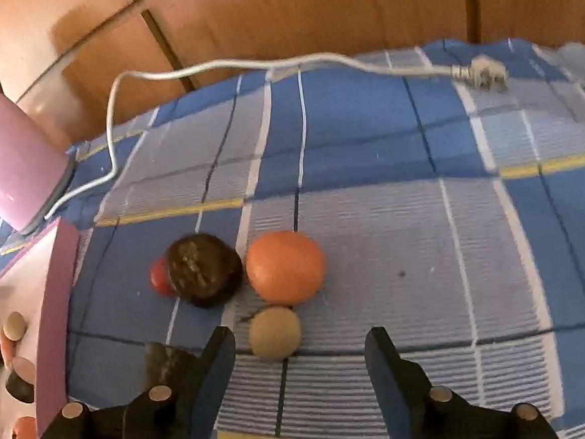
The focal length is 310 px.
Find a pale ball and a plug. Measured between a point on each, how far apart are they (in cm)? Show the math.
Pale ball: at (274, 331), depth ≈ 14.1 cm
Plug: at (481, 75), depth ≈ 20.8 cm
Difference across the image ≈ 26.0 cm
Depth difference = 20.8 - 14.1 = 6.7 cm
Distance = sqrt(difference across the image^2 + depth difference^2) = sqrt(26.0^2 + 6.7^2) = 26.8 cm
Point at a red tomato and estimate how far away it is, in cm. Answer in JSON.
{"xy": [158, 277], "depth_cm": 17.9}
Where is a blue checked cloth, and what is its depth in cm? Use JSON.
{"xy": [457, 227], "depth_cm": 16.3}
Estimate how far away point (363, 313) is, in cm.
15.4
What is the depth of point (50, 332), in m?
0.175
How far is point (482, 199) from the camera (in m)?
0.167
